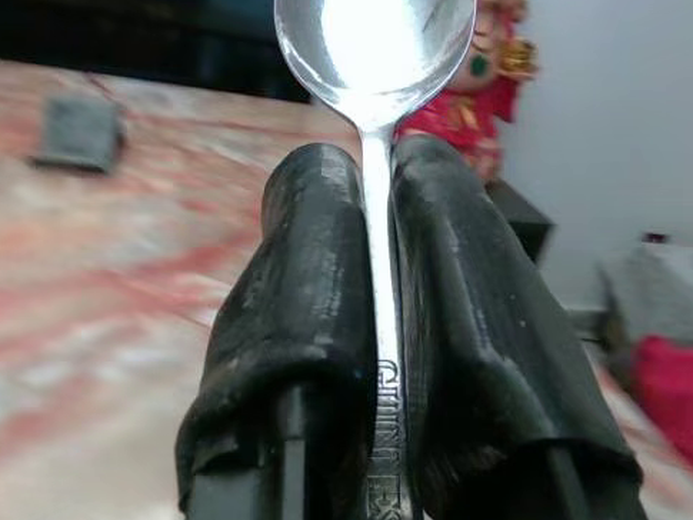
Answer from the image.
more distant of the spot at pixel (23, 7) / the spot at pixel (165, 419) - the spot at pixel (23, 7)
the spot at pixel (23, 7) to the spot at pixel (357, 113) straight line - 109.4 centimetres
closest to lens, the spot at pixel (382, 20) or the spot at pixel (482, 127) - the spot at pixel (382, 20)
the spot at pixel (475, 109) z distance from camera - 112.4 centimetres
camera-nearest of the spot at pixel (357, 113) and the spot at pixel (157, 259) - the spot at pixel (357, 113)
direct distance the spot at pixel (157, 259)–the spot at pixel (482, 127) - 90.1 centimetres
